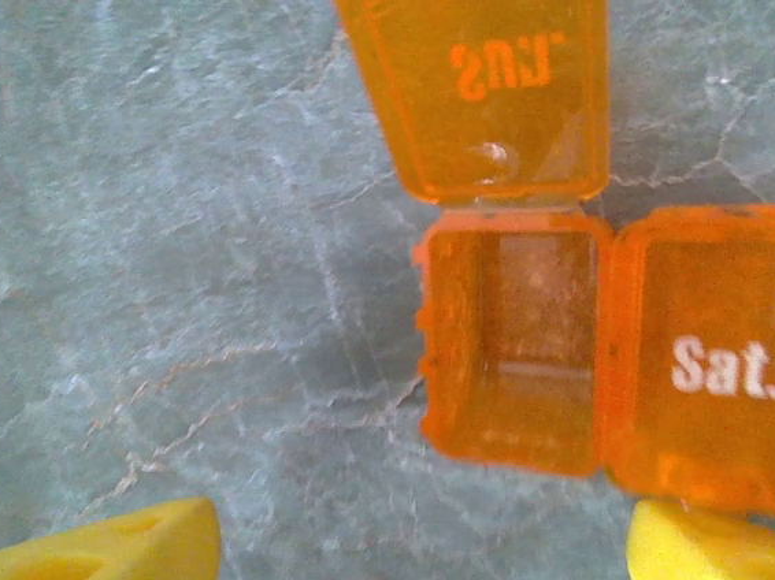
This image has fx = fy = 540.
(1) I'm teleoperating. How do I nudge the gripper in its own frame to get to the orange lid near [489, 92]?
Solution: 0.7 centimeters to the right, 7.0 centimeters up and 0.3 centimeters back
